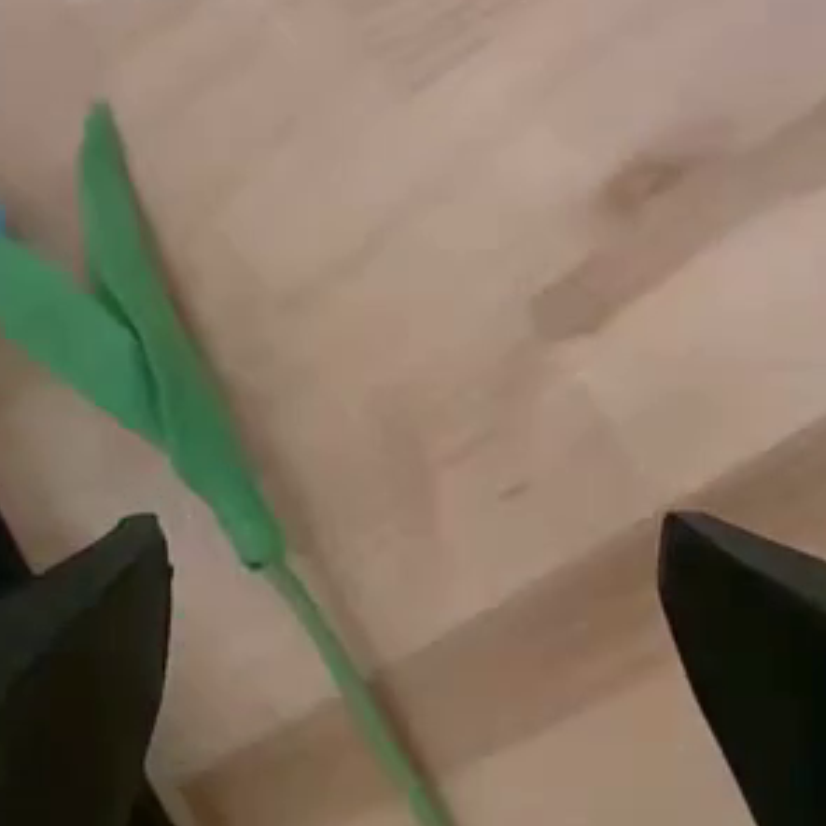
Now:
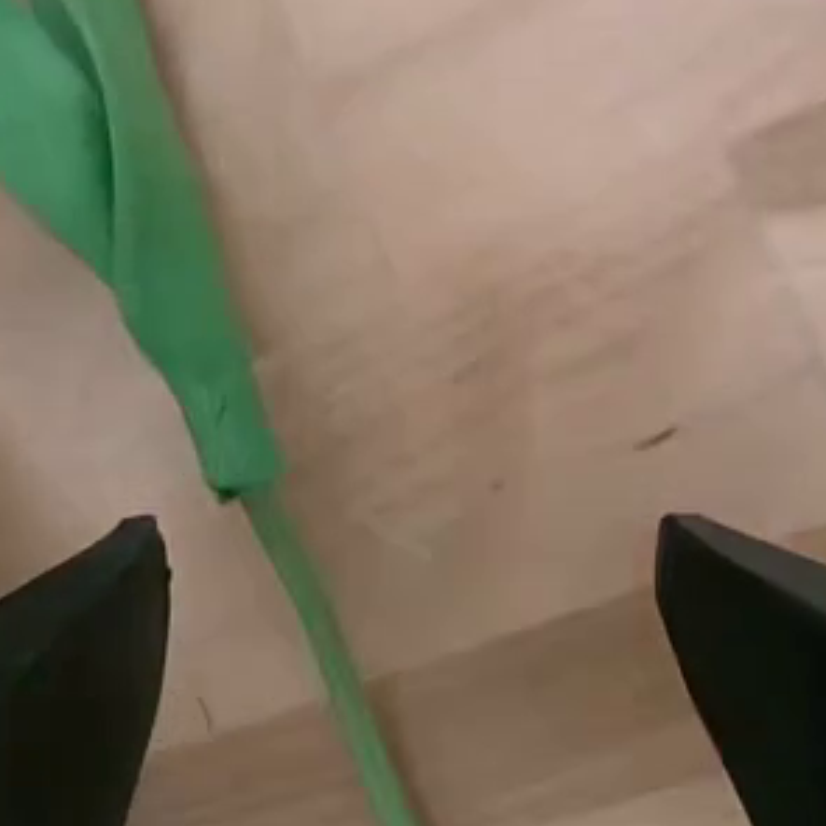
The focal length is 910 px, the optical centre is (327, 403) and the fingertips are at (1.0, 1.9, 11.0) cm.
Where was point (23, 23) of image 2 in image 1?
[95, 306]
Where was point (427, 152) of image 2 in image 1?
[348, 335]
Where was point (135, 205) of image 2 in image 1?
[171, 395]
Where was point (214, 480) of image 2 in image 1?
[245, 558]
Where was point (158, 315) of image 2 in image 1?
[192, 460]
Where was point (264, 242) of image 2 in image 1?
[257, 407]
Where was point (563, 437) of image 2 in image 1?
[459, 498]
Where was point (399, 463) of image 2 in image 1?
[360, 530]
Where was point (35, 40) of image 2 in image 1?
[103, 314]
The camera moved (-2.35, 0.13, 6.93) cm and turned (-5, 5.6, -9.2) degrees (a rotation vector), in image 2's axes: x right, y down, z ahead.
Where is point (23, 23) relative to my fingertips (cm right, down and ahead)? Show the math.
Same point in image 1: (95, 306)
Lens distortion: small
Corrected for the turn = (95, 306) rotated by (5, -5.6, 9.2) degrees = (20, 176)
Shift in y = 176 - 23 = 153 px
Pixels from centre = 176 - 403 = -227 px
Depth = (focal length * move down - pixels from centre * move ahead) / shift = (910 * 0.13 - (-227) * 6.93) / 153 = (118.3 - (-1573.11)) / 153 = 1691.41 / 153 = 11.1 cm
Right of the camera = (x - centre x) * depth / focal length = (23 - 327) * 11.1 / 910 = -3.7 cm
Down from the camera = (y - centre y) * depth / focal length = (23 - 403) * 11.1 / 910 = -4.6 cm
From the fingertips = (right, down, depth) - fingertips = (-3.7, -4.6, 11.1) - (1.0, 1.9, 11.0) = (-4.7, -6.5, 0.1) cm
Would closing now pinch that exact spot? no
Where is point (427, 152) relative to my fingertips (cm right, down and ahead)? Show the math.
Same point in image 1: (348, 335)
Lens distortion: small
Corrected for the turn = (348, 335) rotated by (5, -5.6, 9.2) degrees = (276, 252)
Shift in x = 276 - 427 = -151 px
Pixels from centre = 276 - 327 = -51 px
Depth = (focal length * move right - pixels from centre * move ahead) / shift = (910 * (-2.35) - (-51) * 6.93) / (-151) = (-2138.5 - (-353.43)) / (-151) = -1785.07 / (-151) = 11.8 cm
Right of the camera = (x - centre x) * depth / focal length = (427 - 327) * 11.8 / 910 = 1.3 cm
Down from the camera = (y - centre y) * depth / focal length = (152 - 403) * 11.8 / 910 = -3.3 cm
From the fingertips = (right, down, depth) - fingertips = (1.3, -3.3, 11.8) - (1.0, 1.9, 11.0) = (0.3, -5.2, 0.8) cm
Would closing now pinch that exact spot? no
